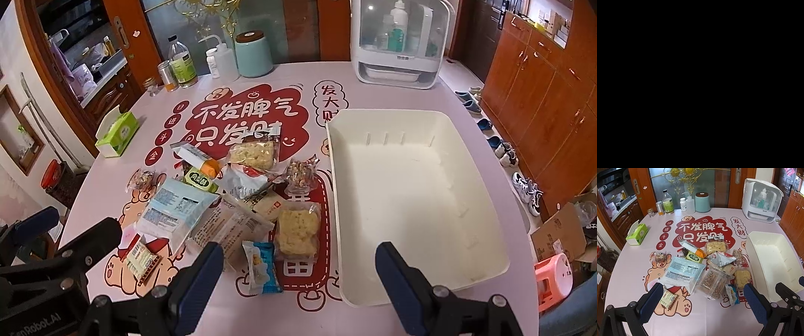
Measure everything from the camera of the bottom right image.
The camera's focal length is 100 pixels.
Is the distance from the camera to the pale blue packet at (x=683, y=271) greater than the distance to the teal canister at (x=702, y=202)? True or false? false
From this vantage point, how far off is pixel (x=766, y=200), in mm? ~466 mm
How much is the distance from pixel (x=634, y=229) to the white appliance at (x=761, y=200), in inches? ~32 in
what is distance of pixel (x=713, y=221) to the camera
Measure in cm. ~58 cm
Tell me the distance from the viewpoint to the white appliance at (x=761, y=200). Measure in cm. ~48 cm
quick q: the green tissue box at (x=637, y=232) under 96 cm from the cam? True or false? true
